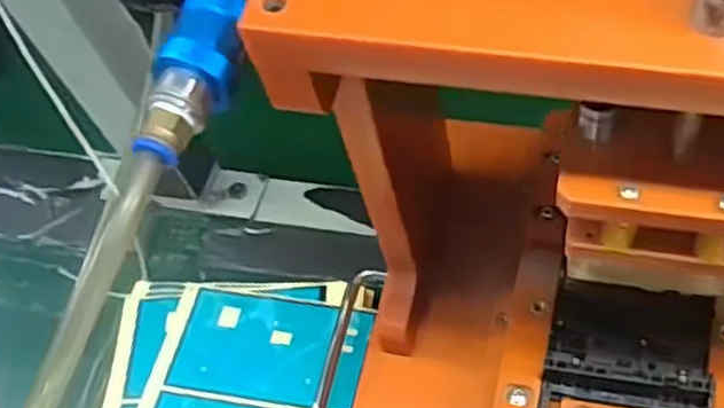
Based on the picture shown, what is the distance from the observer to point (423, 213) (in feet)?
1.410

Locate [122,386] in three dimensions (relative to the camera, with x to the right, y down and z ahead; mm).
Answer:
(-152, 120, 524)

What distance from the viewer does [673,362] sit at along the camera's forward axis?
339 millimetres

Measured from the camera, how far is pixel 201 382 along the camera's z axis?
0.515 m

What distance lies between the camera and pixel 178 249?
0.621m

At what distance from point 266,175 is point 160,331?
160mm

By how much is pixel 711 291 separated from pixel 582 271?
1.86 inches

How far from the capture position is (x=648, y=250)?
0.830 ft

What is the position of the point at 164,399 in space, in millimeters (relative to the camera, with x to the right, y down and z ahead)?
(-122, 125, 508)

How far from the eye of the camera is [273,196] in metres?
0.629

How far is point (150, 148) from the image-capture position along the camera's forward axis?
25.8 centimetres

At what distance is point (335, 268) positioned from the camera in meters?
0.589

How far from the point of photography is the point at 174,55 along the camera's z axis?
10.54 inches

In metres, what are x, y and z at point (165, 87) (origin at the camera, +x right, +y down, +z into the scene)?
(-0.061, -0.036, 0.266)
